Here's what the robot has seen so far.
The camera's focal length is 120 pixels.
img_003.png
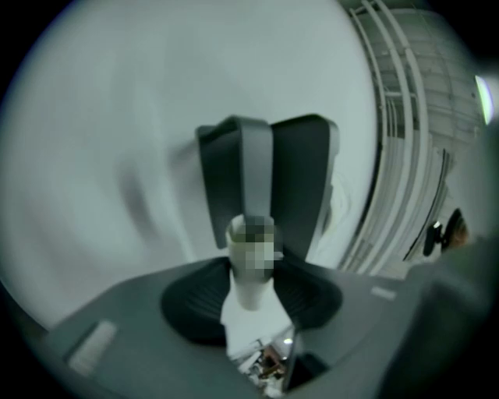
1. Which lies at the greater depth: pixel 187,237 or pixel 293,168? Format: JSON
{"value": "pixel 187,237"}
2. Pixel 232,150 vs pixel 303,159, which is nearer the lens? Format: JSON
{"value": "pixel 303,159"}
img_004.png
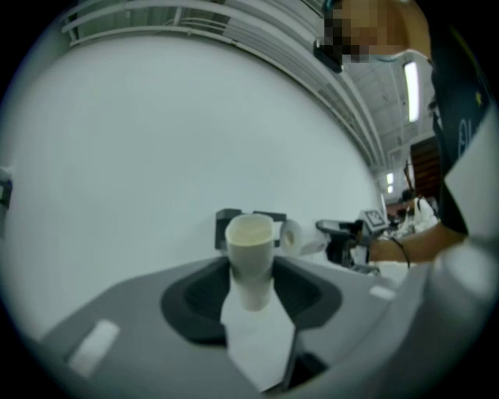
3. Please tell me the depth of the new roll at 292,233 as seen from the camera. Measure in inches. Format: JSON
{"value_in": 11.1}
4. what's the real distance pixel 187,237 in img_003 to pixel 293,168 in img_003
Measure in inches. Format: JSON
{"value_in": 6.0}
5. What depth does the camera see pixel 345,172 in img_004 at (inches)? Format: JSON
{"value_in": 36.8}
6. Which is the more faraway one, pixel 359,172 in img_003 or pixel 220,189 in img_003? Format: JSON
{"value": "pixel 359,172 in img_003"}
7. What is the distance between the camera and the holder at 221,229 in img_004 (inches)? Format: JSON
{"value_in": 11.8}
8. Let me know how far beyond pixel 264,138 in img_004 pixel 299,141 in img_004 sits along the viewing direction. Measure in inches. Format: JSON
{"value_in": 5.5}
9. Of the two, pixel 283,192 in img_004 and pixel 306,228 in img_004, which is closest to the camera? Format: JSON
{"value": "pixel 306,228 in img_004"}
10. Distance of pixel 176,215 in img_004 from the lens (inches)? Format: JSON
{"value_in": 10.1}
